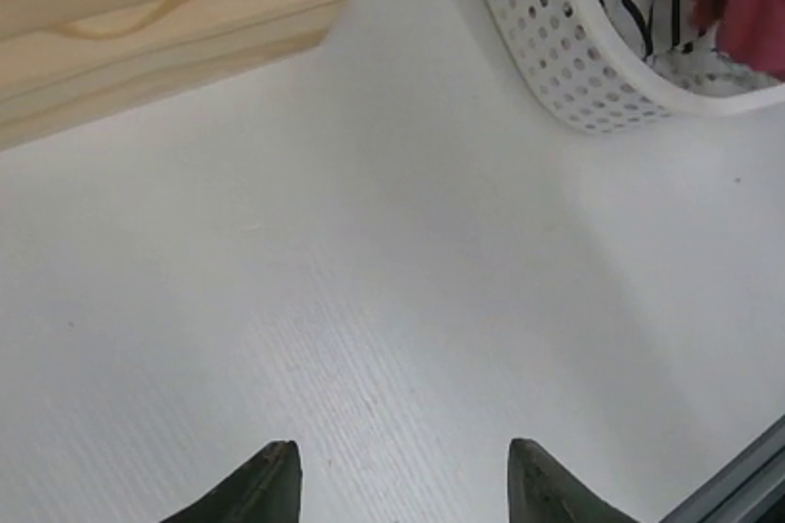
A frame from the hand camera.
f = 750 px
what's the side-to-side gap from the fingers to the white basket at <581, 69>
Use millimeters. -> Best guess: 85 millimeters right.
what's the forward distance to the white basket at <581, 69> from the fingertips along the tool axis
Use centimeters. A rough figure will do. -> Roughly 26 centimeters ahead of the tips.
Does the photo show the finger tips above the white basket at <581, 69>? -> No.
